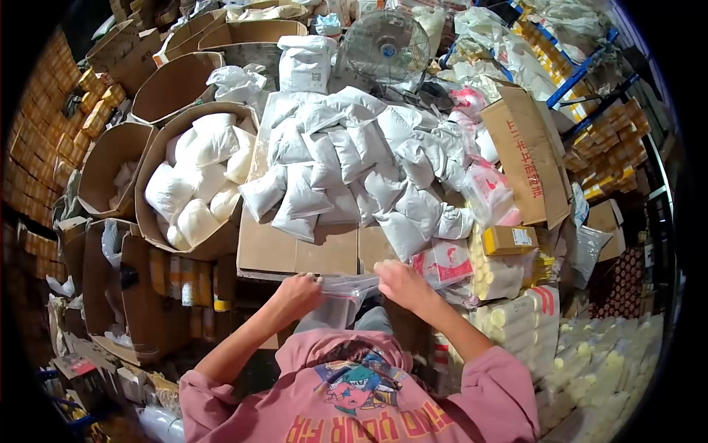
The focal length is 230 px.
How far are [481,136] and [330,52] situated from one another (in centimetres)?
95.3

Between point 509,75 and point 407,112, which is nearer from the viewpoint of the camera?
point 407,112

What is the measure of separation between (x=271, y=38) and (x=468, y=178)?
6.893ft

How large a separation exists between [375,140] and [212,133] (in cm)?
79.9

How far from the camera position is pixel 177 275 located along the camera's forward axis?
3.065 ft

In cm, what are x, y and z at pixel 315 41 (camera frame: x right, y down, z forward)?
(-13.4, -79.3, 78.8)

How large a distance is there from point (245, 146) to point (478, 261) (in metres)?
1.209

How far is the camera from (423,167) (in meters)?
0.849

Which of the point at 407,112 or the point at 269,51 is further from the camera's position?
the point at 269,51

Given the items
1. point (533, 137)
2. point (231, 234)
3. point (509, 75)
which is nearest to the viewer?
point (533, 137)

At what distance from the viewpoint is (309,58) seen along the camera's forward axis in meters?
0.878

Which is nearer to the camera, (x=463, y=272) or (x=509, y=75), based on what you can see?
(x=463, y=272)

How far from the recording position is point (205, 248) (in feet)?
2.739

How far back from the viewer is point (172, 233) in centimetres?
89.7

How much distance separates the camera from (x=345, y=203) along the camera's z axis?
856 millimetres

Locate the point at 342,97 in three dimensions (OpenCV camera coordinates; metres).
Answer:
(-0.010, -0.496, 0.838)

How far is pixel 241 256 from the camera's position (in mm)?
789

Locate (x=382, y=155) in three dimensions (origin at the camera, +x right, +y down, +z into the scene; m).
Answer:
(0.151, -0.249, 0.878)

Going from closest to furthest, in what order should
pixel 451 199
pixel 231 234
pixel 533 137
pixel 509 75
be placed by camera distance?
pixel 533 137 < pixel 231 234 < pixel 451 199 < pixel 509 75

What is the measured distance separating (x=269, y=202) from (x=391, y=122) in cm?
60.4

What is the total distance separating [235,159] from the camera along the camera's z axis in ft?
3.192

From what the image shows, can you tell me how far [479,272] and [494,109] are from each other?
76.2cm

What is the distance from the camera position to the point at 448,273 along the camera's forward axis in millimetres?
889
